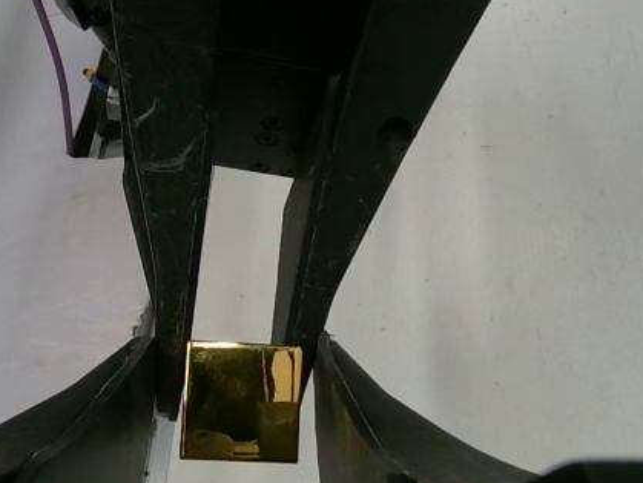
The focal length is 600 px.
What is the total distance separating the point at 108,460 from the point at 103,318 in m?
0.360

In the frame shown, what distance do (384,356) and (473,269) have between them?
0.076 metres

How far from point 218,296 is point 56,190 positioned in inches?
8.49

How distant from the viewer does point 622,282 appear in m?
0.347

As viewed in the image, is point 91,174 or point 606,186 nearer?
point 606,186

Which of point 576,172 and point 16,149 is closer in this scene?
point 576,172

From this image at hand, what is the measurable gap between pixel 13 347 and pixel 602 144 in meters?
0.442

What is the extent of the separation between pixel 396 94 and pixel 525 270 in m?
0.266

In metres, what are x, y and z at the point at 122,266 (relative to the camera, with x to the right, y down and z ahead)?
(-0.155, 0.019, 0.455)

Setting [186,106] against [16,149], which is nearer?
[186,106]

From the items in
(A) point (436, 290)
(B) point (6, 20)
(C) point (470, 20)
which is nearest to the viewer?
(C) point (470, 20)

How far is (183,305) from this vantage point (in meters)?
0.137

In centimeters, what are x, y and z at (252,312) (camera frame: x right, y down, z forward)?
(-4.7, 4.8, 40.3)

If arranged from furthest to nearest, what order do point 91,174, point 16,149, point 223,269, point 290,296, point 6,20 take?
point 6,20 → point 16,149 → point 91,174 → point 223,269 → point 290,296

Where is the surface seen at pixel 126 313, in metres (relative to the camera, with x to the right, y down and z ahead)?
(-0.144, 0.053, 0.430)

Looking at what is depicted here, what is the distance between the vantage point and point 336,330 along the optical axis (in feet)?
1.244

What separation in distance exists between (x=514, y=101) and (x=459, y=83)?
0.142ft

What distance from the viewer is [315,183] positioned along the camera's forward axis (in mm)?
134

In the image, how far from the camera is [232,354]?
0.449 feet

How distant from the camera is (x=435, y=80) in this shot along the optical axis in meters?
0.125

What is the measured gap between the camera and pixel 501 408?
1.079 feet

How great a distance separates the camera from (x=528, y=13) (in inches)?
18.51

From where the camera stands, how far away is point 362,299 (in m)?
0.385
